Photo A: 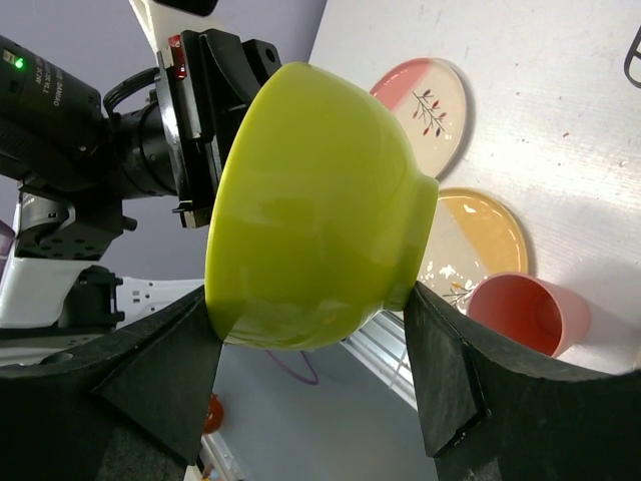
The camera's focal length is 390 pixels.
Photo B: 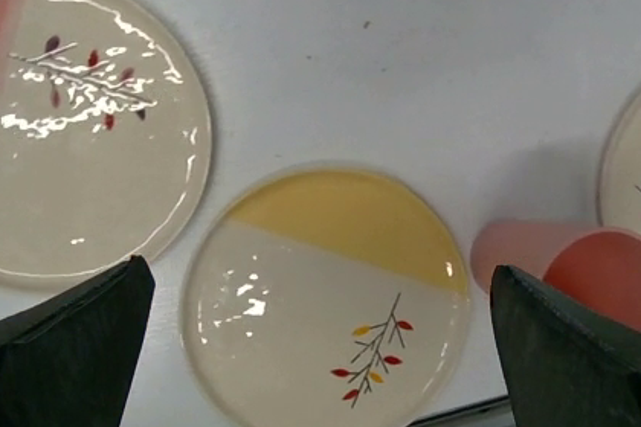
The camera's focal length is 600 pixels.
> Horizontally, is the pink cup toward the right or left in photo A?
right
